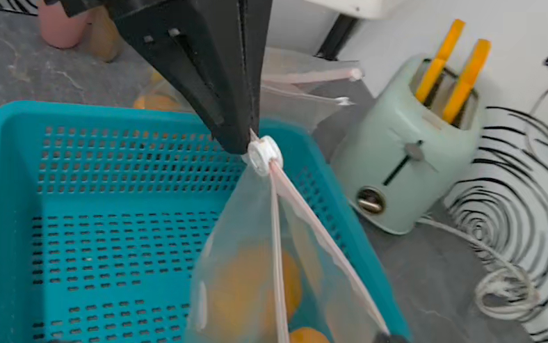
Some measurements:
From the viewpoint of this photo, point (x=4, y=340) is 327 mm away.
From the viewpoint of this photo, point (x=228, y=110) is 200 mm away.
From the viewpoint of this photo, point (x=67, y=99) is 565 mm away.
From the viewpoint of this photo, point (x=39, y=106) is 408 mm away.
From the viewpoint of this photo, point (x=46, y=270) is 434 mm away.
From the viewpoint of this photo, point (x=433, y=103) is 638 mm away.
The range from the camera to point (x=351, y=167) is 646 mm.
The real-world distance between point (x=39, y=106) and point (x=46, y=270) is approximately 143 mm.
